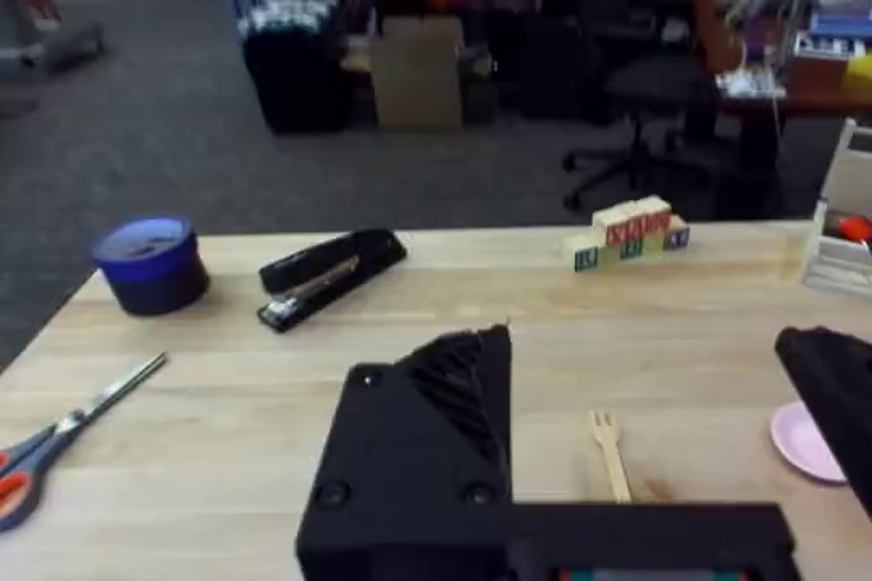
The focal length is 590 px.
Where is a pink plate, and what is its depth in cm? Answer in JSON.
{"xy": [798, 438], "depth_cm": 48.9}
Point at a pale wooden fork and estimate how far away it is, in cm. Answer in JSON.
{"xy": [601, 418], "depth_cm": 51.3}
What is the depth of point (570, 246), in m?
0.68
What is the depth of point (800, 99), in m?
1.42
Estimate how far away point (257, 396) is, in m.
0.54
